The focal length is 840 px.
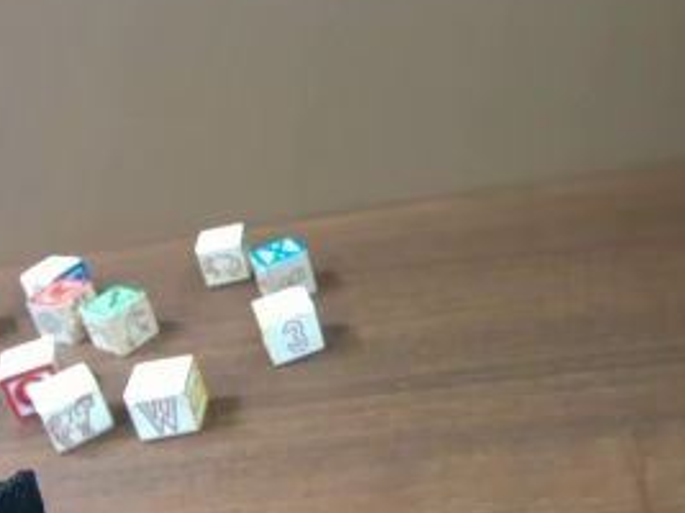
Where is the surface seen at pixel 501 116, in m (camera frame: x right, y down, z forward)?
(0.117, -0.102, 0.597)

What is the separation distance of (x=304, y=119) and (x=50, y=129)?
18.8cm

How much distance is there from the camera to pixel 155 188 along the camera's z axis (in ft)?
2.15

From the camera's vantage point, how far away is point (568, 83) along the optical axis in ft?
1.90

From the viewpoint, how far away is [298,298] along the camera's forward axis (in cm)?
47.5

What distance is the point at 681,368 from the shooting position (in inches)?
15.35

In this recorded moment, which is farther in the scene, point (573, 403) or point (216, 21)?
point (216, 21)

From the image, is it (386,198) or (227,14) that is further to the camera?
(386,198)

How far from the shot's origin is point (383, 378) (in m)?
0.44

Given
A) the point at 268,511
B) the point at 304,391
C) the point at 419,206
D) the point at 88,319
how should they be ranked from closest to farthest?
the point at 268,511 → the point at 304,391 → the point at 88,319 → the point at 419,206

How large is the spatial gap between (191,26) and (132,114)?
82mm

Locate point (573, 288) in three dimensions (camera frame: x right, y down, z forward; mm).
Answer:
(135, 19, 474)

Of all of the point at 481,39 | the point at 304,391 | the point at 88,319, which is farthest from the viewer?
the point at 481,39

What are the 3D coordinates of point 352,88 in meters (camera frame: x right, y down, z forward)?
(0.009, -0.121, 0.599)

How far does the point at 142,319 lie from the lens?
52.9 centimetres

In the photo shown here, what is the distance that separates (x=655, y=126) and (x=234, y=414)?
0.36 meters

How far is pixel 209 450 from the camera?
42.6cm

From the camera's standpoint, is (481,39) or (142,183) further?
(142,183)

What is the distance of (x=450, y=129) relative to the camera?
23.88 inches

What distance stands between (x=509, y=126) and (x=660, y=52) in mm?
120

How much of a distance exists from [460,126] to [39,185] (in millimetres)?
323

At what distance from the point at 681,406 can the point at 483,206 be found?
260 mm

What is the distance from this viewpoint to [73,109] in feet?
2.07
